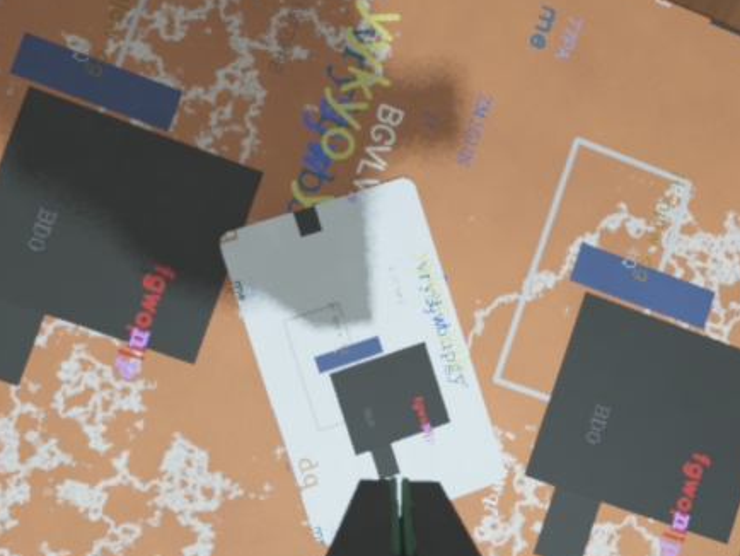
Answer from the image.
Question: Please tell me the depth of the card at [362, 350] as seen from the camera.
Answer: 0.174 m.

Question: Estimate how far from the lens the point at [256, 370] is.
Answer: 0.171 m.

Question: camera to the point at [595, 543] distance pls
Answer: 0.182 m.

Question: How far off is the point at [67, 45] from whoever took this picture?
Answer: 0.165 m.

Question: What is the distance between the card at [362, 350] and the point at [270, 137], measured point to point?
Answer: 0.061 m.

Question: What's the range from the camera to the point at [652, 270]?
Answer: 0.186 m.

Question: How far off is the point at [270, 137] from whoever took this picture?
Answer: 0.172 m.

